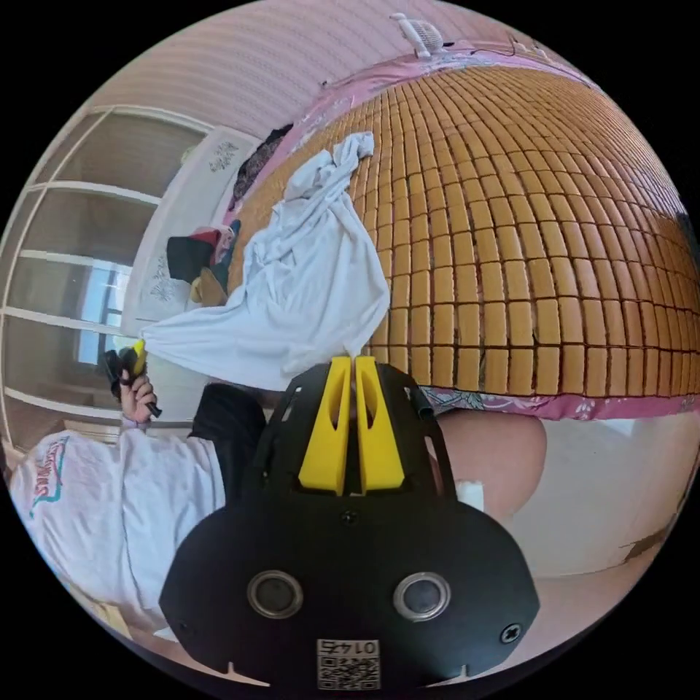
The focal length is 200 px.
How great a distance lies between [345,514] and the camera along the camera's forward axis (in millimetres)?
45

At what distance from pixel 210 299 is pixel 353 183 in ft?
2.01

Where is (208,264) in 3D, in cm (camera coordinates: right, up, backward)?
(-56.7, 36.8, -65.3)

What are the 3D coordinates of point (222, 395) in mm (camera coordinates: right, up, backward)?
(-311, -94, -431)

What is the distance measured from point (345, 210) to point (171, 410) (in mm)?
1627

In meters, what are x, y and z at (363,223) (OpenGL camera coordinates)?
(0.017, 0.183, -0.248)

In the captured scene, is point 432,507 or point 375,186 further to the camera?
point 375,186

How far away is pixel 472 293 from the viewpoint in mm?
157

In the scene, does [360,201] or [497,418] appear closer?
[497,418]

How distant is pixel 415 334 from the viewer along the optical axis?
0.627ft

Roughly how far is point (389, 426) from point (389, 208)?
262mm

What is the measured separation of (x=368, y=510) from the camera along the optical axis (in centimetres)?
4.5

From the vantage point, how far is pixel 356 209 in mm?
259

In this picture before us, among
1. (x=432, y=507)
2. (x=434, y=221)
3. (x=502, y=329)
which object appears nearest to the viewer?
(x=432, y=507)

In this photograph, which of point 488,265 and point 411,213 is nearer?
point 488,265

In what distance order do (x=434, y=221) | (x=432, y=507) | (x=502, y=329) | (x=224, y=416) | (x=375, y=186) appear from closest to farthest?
(x=432, y=507)
(x=502, y=329)
(x=434, y=221)
(x=375, y=186)
(x=224, y=416)

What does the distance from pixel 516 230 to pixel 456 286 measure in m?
0.08

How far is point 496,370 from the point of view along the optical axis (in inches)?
5.55

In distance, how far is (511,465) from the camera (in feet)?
0.44

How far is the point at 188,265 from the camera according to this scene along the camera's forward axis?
645 millimetres

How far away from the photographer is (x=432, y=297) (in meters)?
0.18

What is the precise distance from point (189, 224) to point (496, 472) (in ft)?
5.58

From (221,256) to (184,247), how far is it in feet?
0.61
